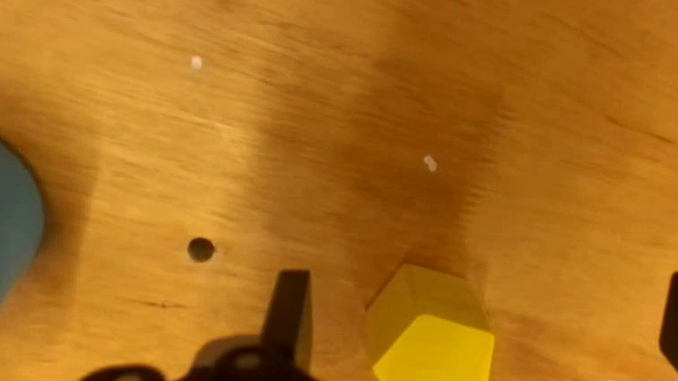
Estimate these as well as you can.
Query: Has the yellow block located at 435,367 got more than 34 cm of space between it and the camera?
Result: no
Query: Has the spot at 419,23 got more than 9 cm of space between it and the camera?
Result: yes
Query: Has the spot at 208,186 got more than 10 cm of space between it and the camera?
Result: yes
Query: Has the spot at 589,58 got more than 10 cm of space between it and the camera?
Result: yes
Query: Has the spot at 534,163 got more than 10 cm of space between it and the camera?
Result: yes
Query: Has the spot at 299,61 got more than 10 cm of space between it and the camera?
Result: yes
